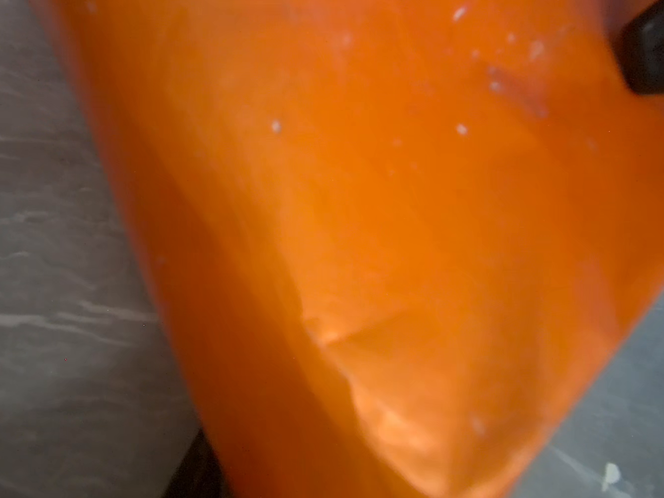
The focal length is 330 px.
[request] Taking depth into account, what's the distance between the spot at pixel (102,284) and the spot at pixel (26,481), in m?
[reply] 0.049 m
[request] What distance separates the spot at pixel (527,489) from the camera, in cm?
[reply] 14.3 cm
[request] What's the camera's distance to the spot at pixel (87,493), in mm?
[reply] 78 mm
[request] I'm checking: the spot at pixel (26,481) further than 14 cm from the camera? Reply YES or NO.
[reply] NO
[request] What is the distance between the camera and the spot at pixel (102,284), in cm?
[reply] 9.0 cm
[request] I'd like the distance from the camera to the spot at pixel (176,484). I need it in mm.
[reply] 65 mm
